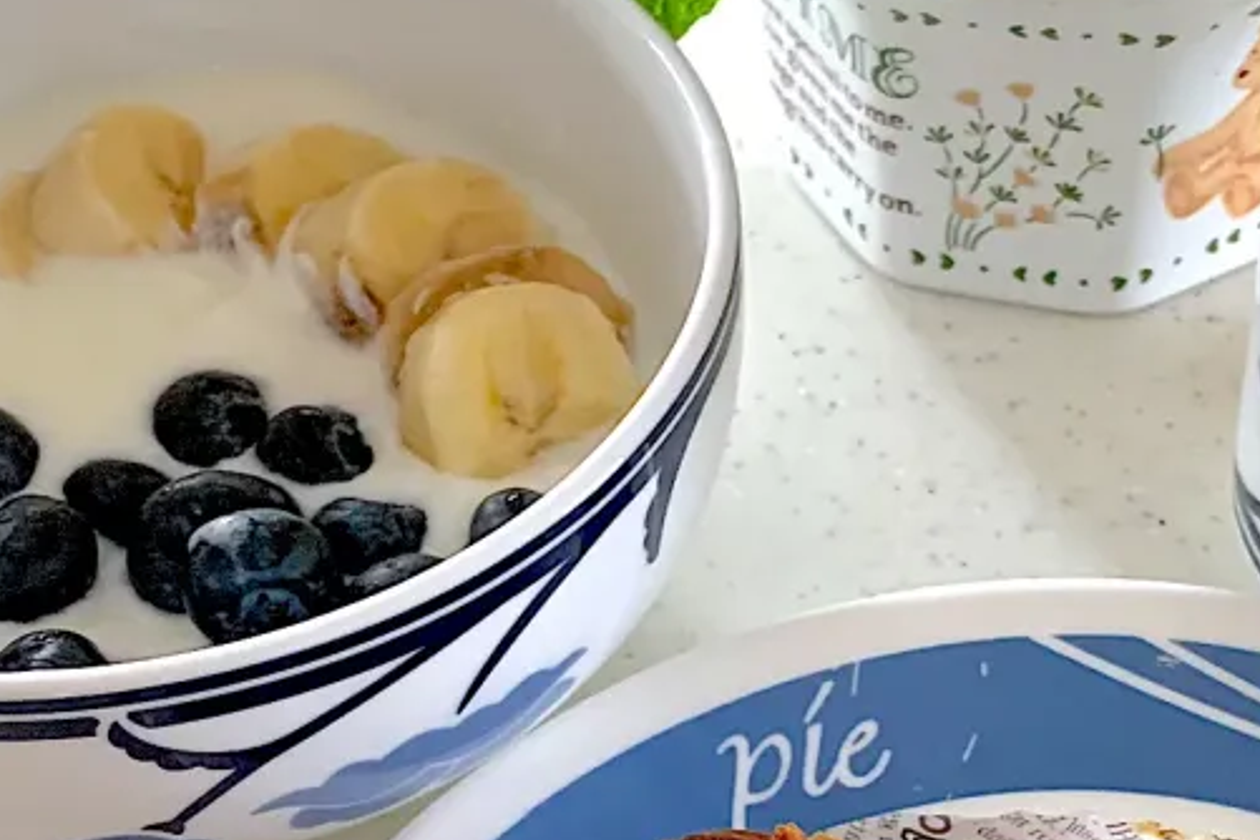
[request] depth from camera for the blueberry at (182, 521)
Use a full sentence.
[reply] The blueberry at (182, 521) sits 38.0 centimetres from the camera.
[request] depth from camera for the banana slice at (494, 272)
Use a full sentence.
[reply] The banana slice at (494, 272) sits 41.1 centimetres from the camera.
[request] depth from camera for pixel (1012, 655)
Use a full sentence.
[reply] Pixel (1012, 655) sits 40.0 centimetres from the camera.
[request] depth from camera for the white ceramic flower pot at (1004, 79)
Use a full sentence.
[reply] The white ceramic flower pot at (1004, 79) sits 41.8 centimetres from the camera.
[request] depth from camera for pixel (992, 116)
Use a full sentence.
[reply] Pixel (992, 116) sits 42.6 centimetres from the camera.
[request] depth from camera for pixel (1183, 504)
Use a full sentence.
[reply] Pixel (1183, 504) sits 44.5 centimetres from the camera.
